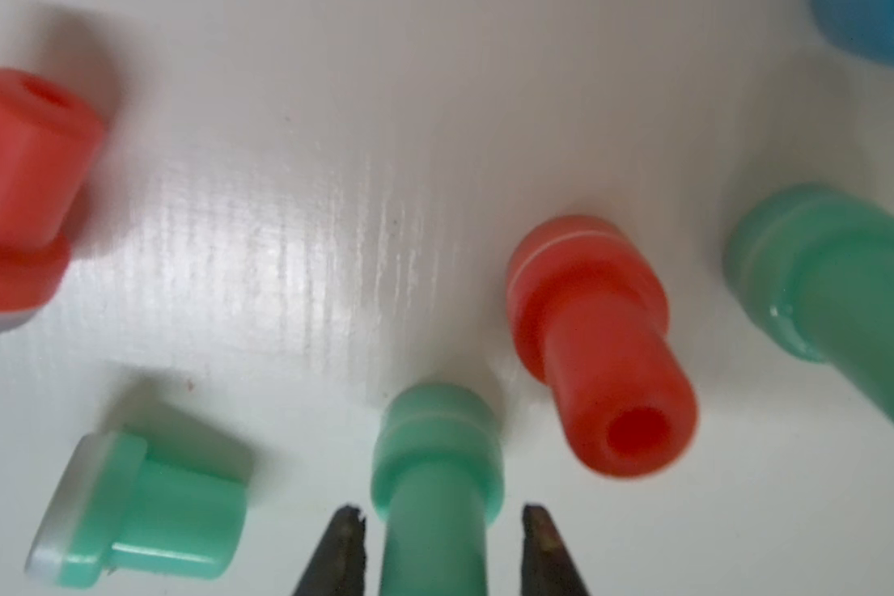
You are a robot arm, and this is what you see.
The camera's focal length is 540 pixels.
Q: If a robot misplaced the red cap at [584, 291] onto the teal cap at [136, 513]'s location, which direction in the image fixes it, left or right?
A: right
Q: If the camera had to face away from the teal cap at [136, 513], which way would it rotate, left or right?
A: right
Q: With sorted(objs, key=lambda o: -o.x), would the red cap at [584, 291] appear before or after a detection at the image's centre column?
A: before
